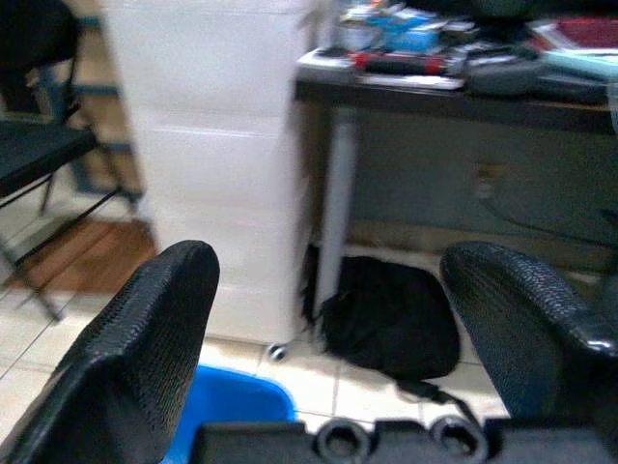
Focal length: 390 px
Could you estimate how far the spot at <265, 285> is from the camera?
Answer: 84.1 cm
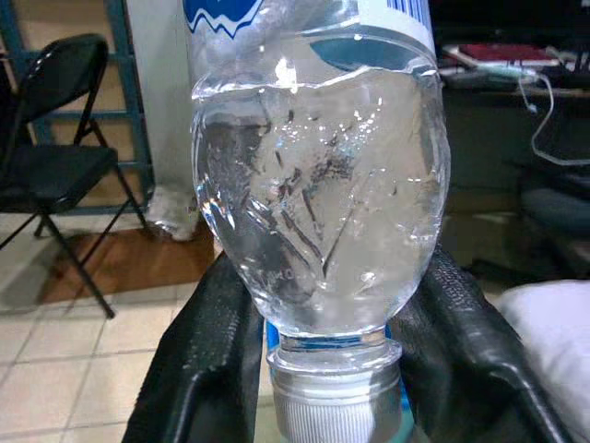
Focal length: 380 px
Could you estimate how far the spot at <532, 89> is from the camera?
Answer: 88.3 cm
